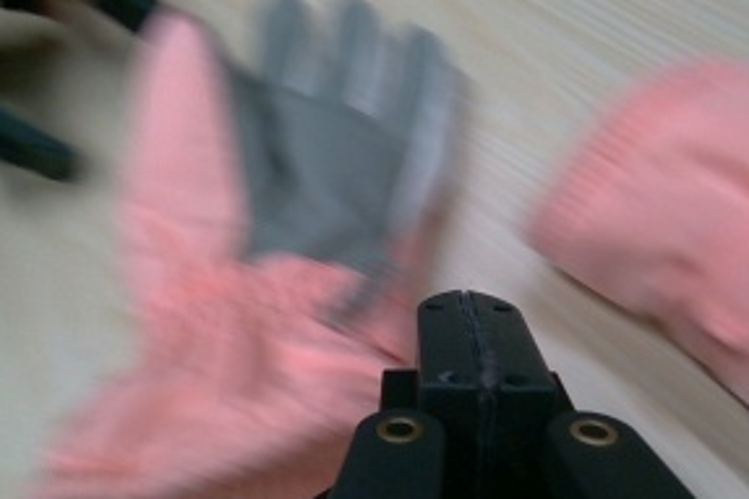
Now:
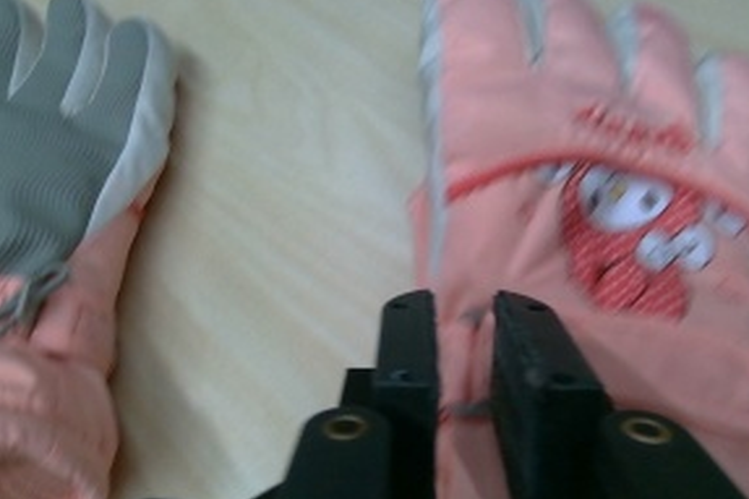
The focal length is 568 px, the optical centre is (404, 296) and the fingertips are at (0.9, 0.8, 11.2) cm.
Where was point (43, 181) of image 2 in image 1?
[356, 172]
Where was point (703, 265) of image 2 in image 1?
out of view
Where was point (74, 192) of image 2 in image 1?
[385, 185]
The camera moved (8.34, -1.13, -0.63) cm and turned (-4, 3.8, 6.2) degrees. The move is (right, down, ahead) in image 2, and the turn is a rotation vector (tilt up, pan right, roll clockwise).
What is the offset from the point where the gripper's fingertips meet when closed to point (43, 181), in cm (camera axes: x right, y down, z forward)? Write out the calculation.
Match in image 1: (356, 172)
Lens distortion: small
With the camera's turn undone = (356, 172) rotated by (4, -3.8, -6.2) degrees = (301, 137)
Disparity in x = 301 - 43 = 258 px
Pixels from centre = 301 - 404 = -103 px
Depth = (focal length · move right - pixels from centre · move ahead) / disparity = (568 · 8.34 - (-103) · (-0.63)) / 258 = (4737.12 - 64.89) / 258 = 4672.23 / 258 = 18.1 cm
Right of the camera = (x - centre x) · depth / focal length = (43 - 404) · 18.1 / 568 = -11.5 cm
Down from the camera = (y - centre y) · depth / focal length = (181 - 296) · 18.1 / 568 = -3.7 cm
From the fingertips = (right, down, depth) - fingertips = (-11.5, -3.7, 18.1) - (0.9, 0.8, 11.2) = (-12.4, -4.5, 6.9) cm
Is that point where the fingertips would close? no
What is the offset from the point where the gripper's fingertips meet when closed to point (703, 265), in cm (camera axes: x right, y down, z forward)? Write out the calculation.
Match in image 1: out of view, so can't triangulate
Depth by eye ≈ 13.6 cm
Right of the camera = (x - centre x) · depth / focal length = (703 - 404) · 13.6 / 568 = 7.2 cm
Down from the camera = (y - centre y) · depth / focal length = (265 - 296) · 13.6 / 568 = -0.7 cm
From the fingertips = (right, down, depth) - fingertips = (7.2, -0.7, 13.6) - (0.9, 0.8, 11.2) = (6.3, -1.5, 2.4) cm
Is that point where the fingertips would close? no
